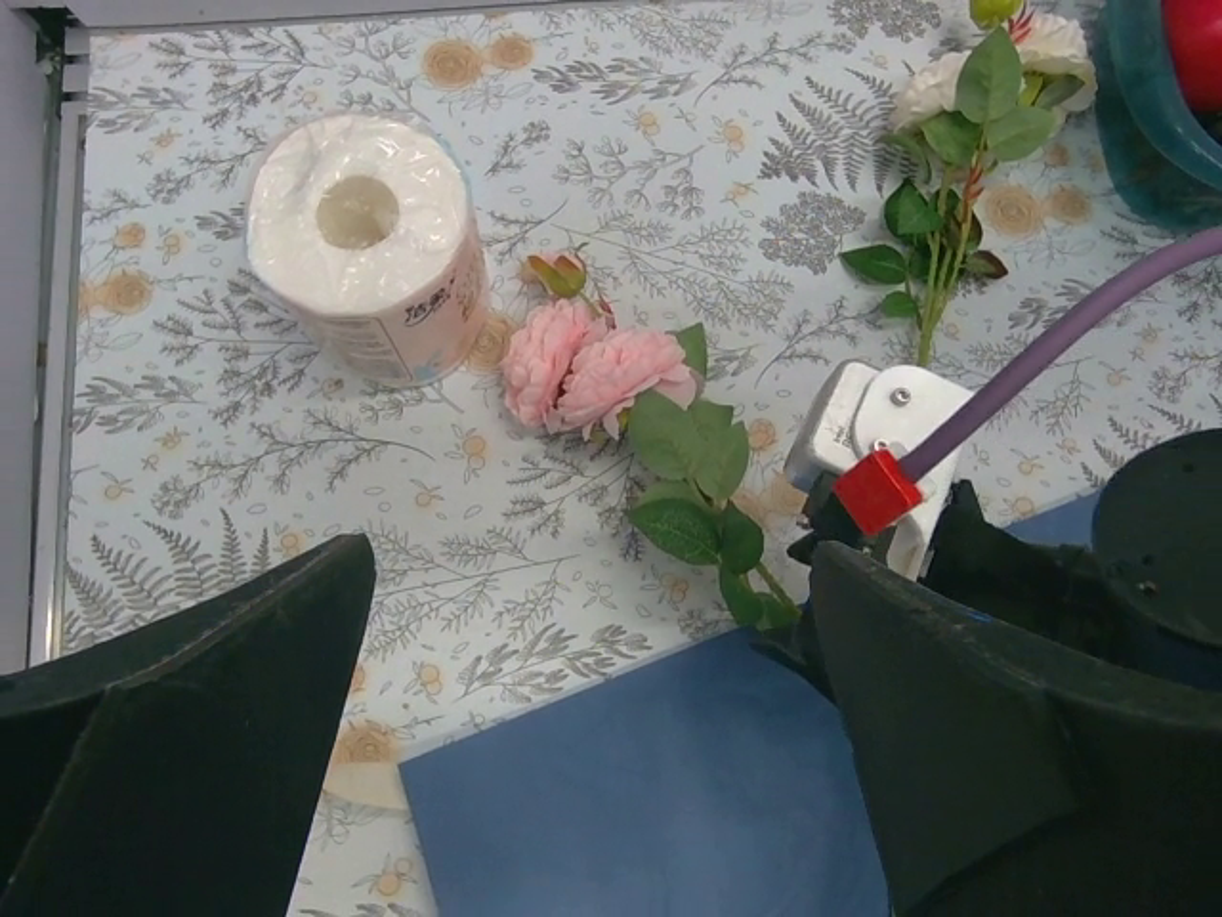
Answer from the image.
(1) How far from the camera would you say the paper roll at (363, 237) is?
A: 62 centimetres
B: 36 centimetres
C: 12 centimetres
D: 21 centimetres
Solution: B
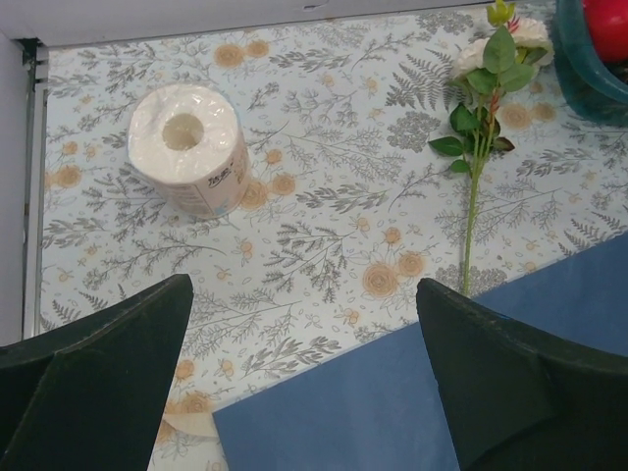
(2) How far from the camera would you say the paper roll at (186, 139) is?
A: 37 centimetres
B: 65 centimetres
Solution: A
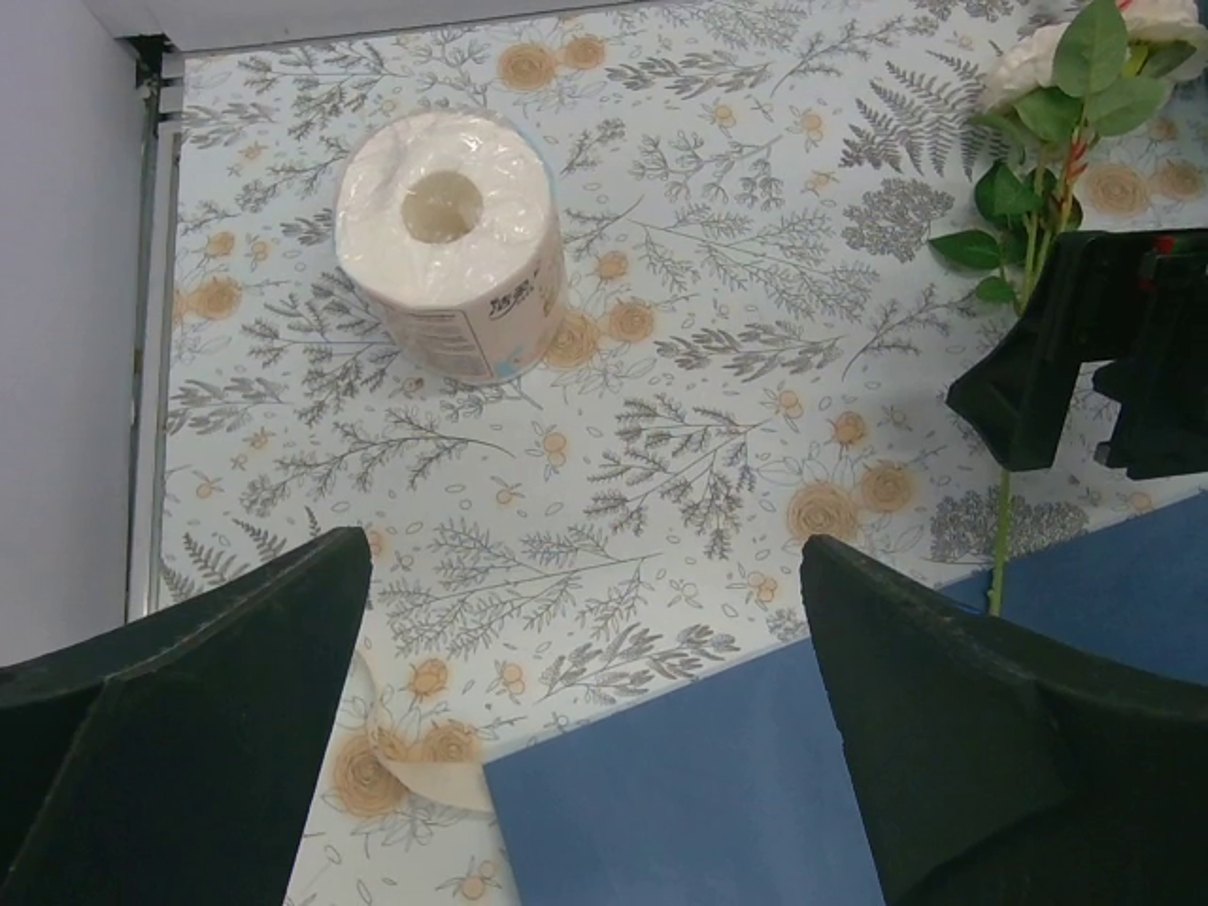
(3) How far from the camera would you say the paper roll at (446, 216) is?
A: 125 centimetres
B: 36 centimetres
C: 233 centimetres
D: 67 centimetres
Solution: B
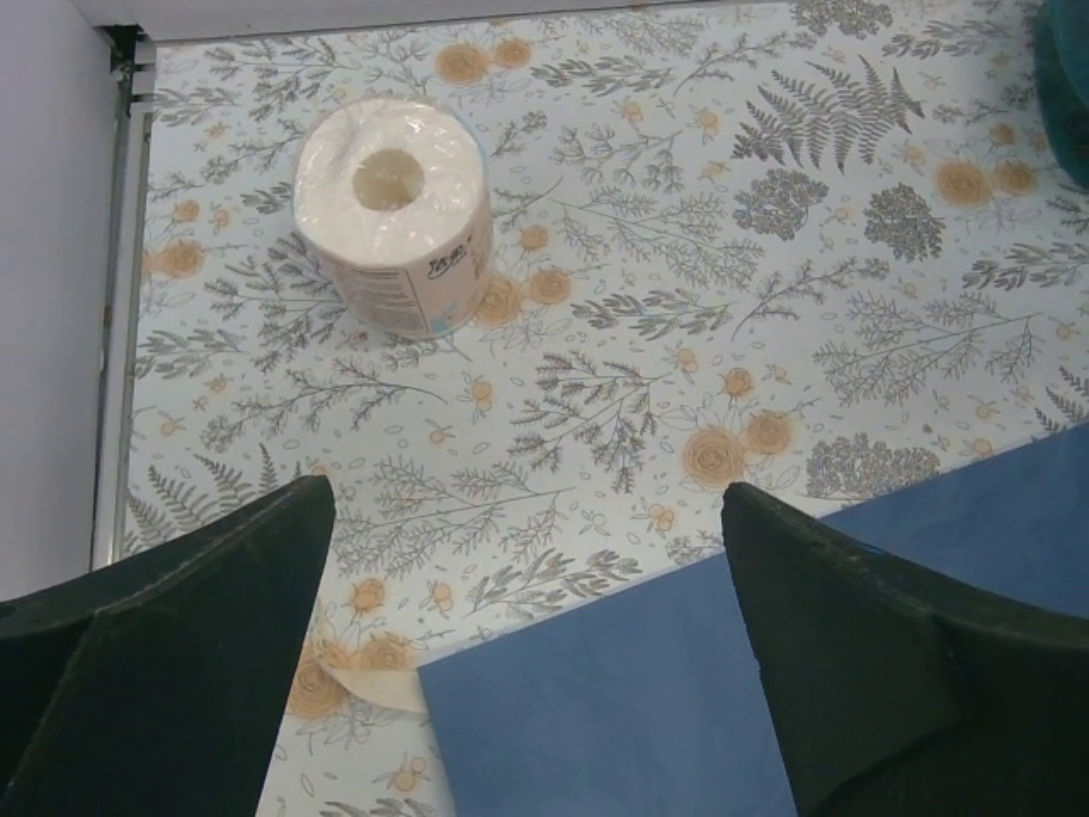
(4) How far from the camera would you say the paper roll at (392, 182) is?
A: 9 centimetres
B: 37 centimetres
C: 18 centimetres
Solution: B
